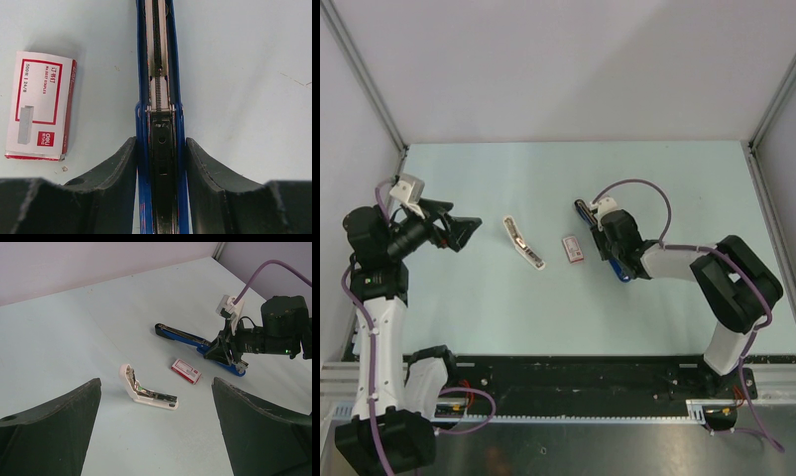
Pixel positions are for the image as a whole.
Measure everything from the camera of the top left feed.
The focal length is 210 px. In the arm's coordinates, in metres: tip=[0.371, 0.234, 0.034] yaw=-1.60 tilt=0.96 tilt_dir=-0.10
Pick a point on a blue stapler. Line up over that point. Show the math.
Blue stapler: pixel (158, 70)
Spot straight below the gripper: (161, 143)
Gap right in the image ≈ -0.003 m
Gap up in the image ≈ 0.046 m
Image right, in the arm's axes = (cos(yaw), sin(yaw)) = (cos(-1.60), sin(-1.60)) = (-0.029, -1.000)
Image up, in the arm's axes = (-sin(yaw), cos(yaw)) = (1.000, -0.029)
Move = gap right × image right + gap up × image up = -0.003 × (-0.029, -1.000) + 0.046 × (1.000, -0.029) = (0.046, 0.002) m
Target = tip + move = (0.371, 0.234) + (0.046, 0.002) = (0.417, 0.236) m
Length of the move = √(0.046² + 0.002²) = 0.046 m
Lined up before moving (within 0.02 m)? 0.046 ≥ 0.02, so no
